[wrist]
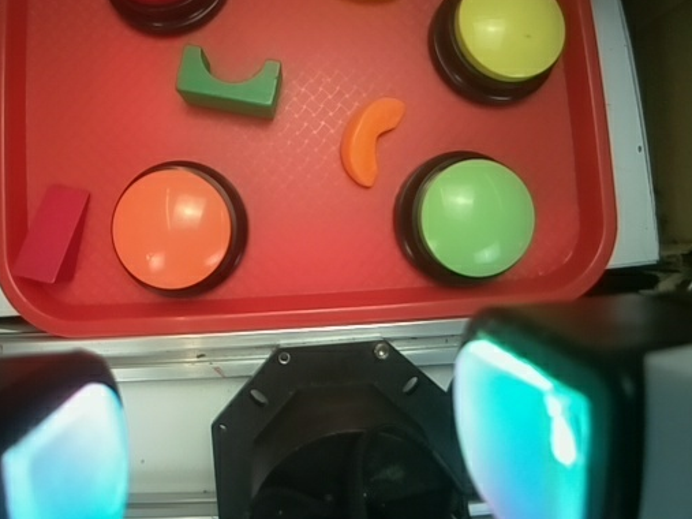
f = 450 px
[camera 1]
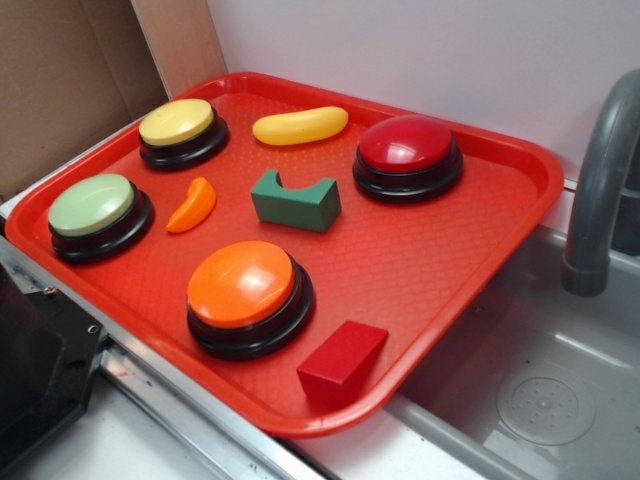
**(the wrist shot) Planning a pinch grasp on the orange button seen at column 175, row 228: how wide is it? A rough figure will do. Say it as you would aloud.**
seven centimetres

